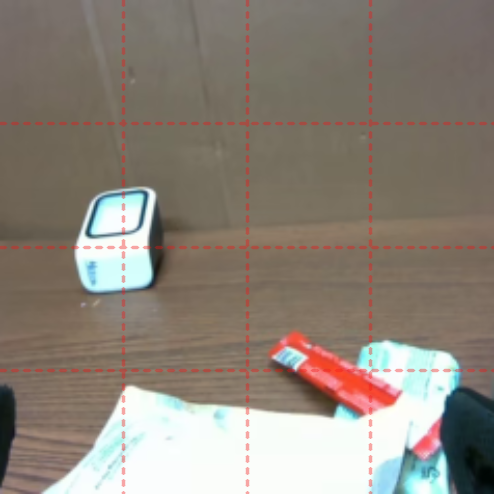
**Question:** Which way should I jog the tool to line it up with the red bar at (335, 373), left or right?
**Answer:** Right.

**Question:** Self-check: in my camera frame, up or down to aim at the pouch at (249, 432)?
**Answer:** Down.

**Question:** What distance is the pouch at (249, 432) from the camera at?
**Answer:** 271 millimetres.

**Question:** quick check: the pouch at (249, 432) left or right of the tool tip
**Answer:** Right.

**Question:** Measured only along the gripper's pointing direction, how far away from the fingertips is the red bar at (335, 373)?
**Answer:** 181 millimetres.

